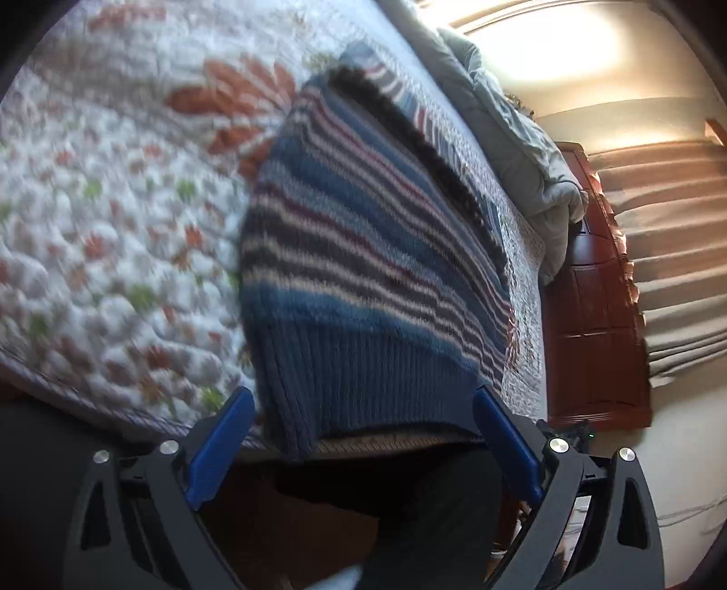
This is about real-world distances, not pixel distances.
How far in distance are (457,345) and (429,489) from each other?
8.00 inches

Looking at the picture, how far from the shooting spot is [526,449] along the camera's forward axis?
0.229 ft

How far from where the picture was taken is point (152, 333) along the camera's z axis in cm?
10.2

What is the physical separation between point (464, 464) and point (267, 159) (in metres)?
0.426

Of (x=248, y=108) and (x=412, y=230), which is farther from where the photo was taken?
(x=412, y=230)

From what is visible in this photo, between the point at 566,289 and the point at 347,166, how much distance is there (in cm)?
131.7

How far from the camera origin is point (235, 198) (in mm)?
148

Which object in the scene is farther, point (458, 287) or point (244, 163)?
point (458, 287)

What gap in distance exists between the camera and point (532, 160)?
0.802 meters

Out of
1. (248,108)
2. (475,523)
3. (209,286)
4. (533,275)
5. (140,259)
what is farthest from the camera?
(533,275)

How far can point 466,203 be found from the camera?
1.357 feet

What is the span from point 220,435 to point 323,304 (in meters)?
0.115

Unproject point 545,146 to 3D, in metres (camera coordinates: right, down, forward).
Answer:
(0.785, -0.703, 0.860)

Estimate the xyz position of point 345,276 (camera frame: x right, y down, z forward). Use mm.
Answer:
(-13, -23, 200)

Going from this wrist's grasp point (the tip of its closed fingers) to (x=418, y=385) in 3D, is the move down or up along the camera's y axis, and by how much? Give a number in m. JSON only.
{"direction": "down", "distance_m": 0.039}

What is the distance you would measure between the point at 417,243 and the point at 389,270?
64 millimetres

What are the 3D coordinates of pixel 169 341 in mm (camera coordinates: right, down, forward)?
(-92, 16, 108)

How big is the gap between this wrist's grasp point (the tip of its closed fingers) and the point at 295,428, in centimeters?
4.8

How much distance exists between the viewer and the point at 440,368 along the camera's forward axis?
11.51 inches

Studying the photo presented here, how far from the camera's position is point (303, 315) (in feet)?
0.549

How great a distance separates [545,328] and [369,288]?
1.216m

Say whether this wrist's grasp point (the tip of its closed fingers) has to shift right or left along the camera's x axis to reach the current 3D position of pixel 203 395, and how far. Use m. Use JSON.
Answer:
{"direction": "left", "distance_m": 0.080}

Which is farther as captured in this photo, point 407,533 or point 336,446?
point 407,533

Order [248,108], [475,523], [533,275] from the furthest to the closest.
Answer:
1. [533,275]
2. [475,523]
3. [248,108]

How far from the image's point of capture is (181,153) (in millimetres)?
118

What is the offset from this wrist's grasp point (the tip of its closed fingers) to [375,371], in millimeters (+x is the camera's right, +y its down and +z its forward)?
(9, 13, 80)

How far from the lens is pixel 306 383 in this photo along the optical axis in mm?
162
